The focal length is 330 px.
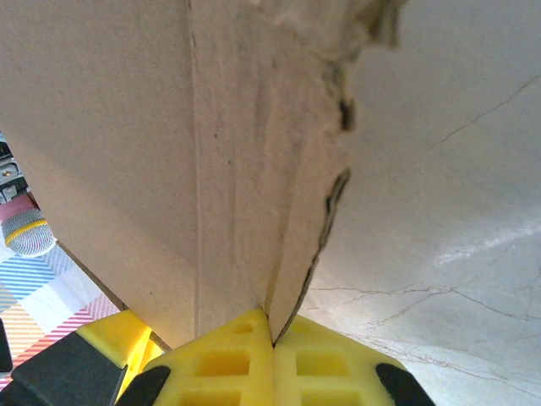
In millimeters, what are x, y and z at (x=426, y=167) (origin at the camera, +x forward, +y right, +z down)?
(84, 41, -9)

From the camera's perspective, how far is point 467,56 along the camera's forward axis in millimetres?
67

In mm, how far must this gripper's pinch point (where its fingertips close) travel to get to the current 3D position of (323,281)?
48

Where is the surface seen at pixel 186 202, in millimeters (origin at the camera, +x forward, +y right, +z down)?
(149, -36, -1)

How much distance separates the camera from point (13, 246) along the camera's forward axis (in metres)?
0.369

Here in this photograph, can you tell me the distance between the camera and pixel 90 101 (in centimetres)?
15.4

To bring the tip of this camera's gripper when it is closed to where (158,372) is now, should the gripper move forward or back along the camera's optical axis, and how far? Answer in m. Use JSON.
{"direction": "back", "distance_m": 0.031}

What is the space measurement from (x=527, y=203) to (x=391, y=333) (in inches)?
2.86

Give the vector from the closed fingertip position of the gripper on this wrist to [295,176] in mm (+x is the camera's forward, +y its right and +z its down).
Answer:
(10, 7, -44)

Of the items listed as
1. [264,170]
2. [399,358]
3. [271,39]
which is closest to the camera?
[271,39]

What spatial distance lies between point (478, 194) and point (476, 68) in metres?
0.029

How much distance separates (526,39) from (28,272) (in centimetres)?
85.1

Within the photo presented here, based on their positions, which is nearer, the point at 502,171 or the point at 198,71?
the point at 502,171

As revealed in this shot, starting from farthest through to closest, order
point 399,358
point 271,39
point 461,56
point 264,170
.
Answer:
point 399,358
point 264,170
point 271,39
point 461,56

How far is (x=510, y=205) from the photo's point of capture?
0.251 feet

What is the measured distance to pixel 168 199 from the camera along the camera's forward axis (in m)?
0.155

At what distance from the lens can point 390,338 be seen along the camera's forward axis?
0.128m

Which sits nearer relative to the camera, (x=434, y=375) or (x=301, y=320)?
(x=301, y=320)

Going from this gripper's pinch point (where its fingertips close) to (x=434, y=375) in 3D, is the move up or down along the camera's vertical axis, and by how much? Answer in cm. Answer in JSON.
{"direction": "down", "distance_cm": 2.9}

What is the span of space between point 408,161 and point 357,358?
50mm

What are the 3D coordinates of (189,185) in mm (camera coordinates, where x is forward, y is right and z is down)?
(143, -33, -8)

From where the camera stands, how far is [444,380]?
0.121 metres

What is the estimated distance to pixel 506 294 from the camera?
3.49 inches

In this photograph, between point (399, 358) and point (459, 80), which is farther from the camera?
point (399, 358)

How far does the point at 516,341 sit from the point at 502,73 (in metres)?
0.076

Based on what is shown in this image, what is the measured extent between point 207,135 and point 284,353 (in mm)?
83

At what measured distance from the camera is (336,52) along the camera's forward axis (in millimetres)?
83
